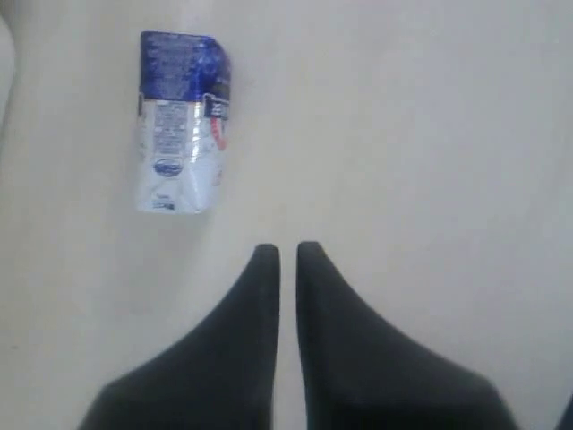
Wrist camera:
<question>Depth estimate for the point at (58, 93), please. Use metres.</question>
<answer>Close to 0.302 metres.</answer>
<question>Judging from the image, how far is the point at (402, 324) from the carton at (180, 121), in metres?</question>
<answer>Somewhere around 0.207 metres.</answer>
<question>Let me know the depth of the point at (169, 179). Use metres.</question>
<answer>About 0.253 metres.</answer>
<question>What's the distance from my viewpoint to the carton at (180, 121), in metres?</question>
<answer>Approximately 0.249 metres.</answer>
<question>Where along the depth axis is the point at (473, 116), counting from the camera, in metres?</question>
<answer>Maybe 0.294 metres.</answer>
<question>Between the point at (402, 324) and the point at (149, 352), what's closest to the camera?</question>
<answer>Closer: the point at (149, 352)</answer>
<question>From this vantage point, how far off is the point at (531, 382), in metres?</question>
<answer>Close to 0.319 metres.</answer>
